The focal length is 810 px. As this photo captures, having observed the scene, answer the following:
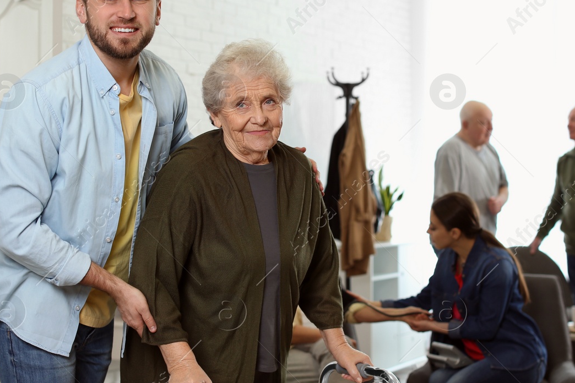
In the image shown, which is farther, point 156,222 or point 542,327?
point 542,327

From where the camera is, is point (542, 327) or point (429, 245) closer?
point (542, 327)

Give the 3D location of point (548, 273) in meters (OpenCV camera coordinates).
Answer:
(1.46, 0.46, 4.47)

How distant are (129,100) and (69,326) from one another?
1.69 feet

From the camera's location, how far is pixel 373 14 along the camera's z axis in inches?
256

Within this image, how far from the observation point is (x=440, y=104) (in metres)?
6.93

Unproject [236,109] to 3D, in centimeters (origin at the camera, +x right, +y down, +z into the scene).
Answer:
(-11, -18, 178)

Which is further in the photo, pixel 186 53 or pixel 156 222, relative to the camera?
pixel 186 53

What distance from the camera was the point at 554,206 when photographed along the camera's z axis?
515cm

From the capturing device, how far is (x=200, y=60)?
188 inches

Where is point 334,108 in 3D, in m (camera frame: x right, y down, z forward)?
(0.35, -0.61, 6.01)

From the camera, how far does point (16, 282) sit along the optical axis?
1732mm

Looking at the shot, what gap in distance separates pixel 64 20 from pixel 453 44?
12.6 ft

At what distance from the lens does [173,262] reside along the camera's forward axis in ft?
5.61

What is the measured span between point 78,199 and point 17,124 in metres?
0.20

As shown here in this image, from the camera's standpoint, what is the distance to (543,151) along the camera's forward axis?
6.36m

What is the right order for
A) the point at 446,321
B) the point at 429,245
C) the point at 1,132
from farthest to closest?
the point at 429,245 → the point at 446,321 → the point at 1,132

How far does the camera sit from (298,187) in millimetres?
1863

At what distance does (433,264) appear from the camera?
6.28 m

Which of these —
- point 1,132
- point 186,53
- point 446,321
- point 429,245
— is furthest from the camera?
point 429,245

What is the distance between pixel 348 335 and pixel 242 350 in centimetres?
159

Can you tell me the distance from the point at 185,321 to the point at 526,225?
5075mm

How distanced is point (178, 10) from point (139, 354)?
3128mm
